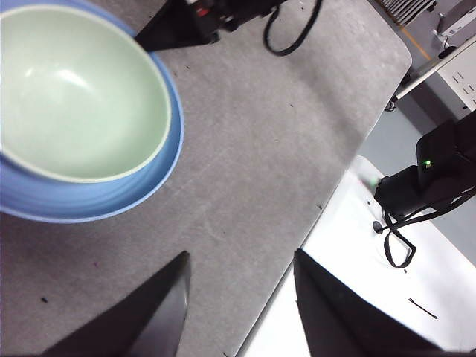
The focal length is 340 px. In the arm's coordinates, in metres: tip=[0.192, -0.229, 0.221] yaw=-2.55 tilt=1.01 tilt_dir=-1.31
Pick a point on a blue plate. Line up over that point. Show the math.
Blue plate: pixel (30, 196)
Spot straight below the gripper: (134, 336)
Offset right in the picture ≈ -0.094 m
Offset up in the picture ≈ 0.077 m
Picture right, in the arm's axes = (cos(yaw), sin(yaw)) = (cos(-2.55), sin(-2.55)) = (-0.830, -0.558)
Picture up, in the arm's axes = (-sin(yaw), cos(yaw)) = (0.558, -0.830)
Move = offset right × picture right + offset up × picture up = -0.094 × (-0.830, -0.558) + 0.077 × (0.558, -0.830) = (0.121, -0.011) m
New position = tip + move = (0.192, -0.229) + (0.121, -0.011) = (0.313, -0.240) m
Length of the move = √(0.121² + (-0.011)²) = 0.121 m
Lined up before the move (within 0.02 m)? 0.121 ≥ 0.02, so no
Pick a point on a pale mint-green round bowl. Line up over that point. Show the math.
Pale mint-green round bowl: pixel (86, 113)
Spot straight below the gripper: (134, 336)
Offset right in the picture ≈ -0.078 m
Offset up in the picture ≈ 0.166 m
Picture right, in the arm's axes = (cos(yaw), sin(yaw)) = (cos(-2.55), sin(-2.55)) = (-0.830, -0.558)
Picture up, in the arm's axes = (-sin(yaw), cos(yaw)) = (0.558, -0.830)
Move = offset right × picture right + offset up × picture up = -0.078 × (-0.830, -0.558) + 0.166 × (0.558, -0.830) = (0.157, -0.094) m
New position = tip + move = (0.192, -0.229) + (0.157, -0.094) = (0.349, -0.323) m
Length of the move = √(0.157² + (-0.094)²) = 0.183 m
Lined up before the move (within 0.02 m)? 0.183 ≥ 0.02, so no
